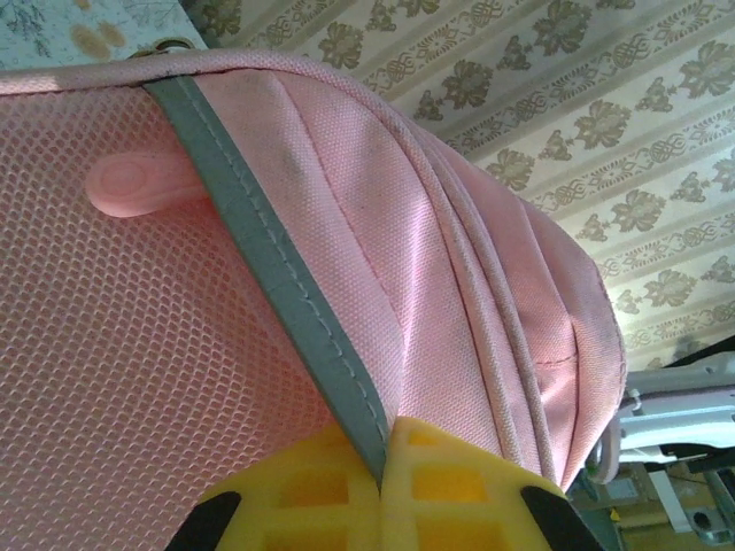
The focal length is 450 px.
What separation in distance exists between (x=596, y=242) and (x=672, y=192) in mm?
121

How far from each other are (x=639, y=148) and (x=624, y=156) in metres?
0.021

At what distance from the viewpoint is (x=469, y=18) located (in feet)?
1.980

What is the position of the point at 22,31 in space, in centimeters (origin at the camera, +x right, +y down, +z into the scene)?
(-31.2, -21.9, 39.7)

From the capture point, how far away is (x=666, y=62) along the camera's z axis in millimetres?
573

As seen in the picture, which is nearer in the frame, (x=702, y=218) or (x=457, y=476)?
(x=457, y=476)

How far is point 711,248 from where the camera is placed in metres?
0.657

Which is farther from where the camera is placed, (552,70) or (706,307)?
(706,307)

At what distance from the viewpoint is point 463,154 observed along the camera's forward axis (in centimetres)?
68.3

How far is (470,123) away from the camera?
66.1 cm

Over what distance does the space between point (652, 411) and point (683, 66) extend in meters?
0.501

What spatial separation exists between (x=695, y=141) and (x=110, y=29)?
745mm

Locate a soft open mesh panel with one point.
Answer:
(138,379)

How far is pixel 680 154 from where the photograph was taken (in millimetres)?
614

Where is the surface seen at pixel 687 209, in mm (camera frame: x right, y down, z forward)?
(458, -97, 642)

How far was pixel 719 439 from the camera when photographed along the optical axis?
1.085 ft

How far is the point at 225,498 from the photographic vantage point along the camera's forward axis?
0.206 feet
